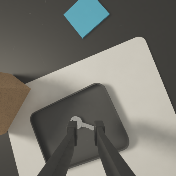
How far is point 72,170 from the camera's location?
0.637 ft

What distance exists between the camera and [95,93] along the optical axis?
18.6cm

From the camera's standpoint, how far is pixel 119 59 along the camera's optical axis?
7.16 inches

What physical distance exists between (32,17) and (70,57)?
0.111 meters

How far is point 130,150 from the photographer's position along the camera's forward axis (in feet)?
0.572

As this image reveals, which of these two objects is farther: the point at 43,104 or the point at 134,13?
the point at 43,104

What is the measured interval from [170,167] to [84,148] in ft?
0.395

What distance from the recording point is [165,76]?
0.168m

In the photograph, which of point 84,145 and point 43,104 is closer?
point 84,145

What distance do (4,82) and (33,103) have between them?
0.058 metres

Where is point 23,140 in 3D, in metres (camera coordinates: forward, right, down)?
(0.217, -0.117, 0.096)

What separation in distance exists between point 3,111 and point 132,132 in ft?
0.656

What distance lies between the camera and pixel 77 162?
0.613ft

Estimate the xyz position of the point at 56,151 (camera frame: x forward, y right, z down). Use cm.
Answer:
(8.9, -2.3, 4.7)

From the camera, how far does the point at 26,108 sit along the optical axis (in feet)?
0.715

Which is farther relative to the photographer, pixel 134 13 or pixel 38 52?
pixel 38 52

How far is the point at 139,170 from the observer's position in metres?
0.171
